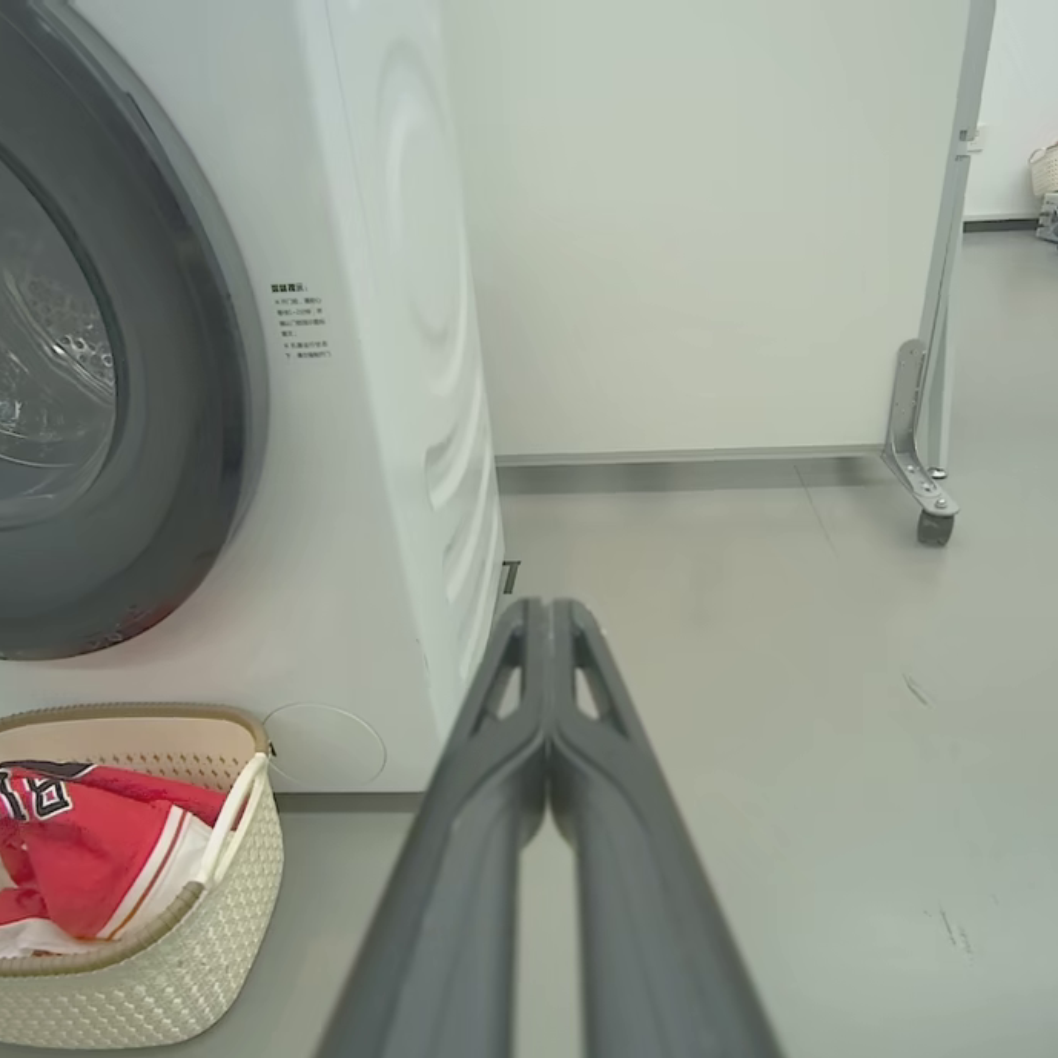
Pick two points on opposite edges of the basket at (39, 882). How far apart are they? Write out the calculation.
Physical size: about 24.0 cm
Edges: (39, 711), (39, 1046)
Size in pixels = 1046 - 711 = 335 px
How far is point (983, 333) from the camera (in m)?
1.61
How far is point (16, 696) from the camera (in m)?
0.61
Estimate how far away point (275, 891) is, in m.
0.56
